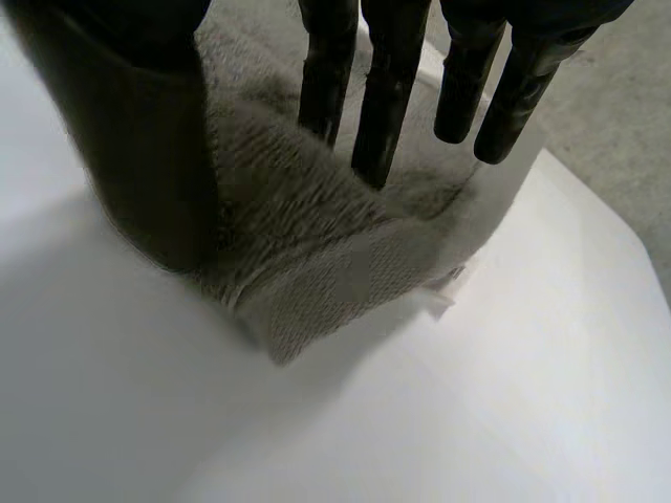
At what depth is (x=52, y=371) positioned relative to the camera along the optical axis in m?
0.096

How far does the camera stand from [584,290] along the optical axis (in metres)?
0.291

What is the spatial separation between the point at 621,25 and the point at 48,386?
64.9 cm

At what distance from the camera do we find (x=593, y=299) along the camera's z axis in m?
0.293

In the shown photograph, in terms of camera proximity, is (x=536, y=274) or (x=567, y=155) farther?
(x=567, y=155)

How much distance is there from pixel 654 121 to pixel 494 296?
1.588 feet

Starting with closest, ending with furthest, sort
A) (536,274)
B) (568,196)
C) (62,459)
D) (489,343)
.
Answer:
(62,459), (489,343), (536,274), (568,196)

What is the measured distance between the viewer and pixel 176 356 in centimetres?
11.2

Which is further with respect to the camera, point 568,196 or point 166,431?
point 568,196

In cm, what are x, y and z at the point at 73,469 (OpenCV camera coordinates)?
(-5.6, 4.8, 8.8)

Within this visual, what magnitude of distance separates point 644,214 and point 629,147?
97mm

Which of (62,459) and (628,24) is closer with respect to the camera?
(62,459)

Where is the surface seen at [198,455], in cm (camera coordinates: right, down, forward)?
(-3.3, 5.1, 10.1)

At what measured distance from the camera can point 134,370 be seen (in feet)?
0.344

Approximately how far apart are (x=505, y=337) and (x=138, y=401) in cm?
15.8

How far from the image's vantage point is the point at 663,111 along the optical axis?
50.9 centimetres

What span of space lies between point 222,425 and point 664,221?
0.660m

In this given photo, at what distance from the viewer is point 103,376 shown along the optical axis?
0.330 feet

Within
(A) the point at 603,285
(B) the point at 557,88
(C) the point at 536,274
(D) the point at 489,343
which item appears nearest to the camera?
(D) the point at 489,343

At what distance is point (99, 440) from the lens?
0.307 feet

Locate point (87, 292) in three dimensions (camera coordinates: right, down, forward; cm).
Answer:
(-6.5, 1.2, 10.9)

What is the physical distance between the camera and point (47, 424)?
9.1 cm
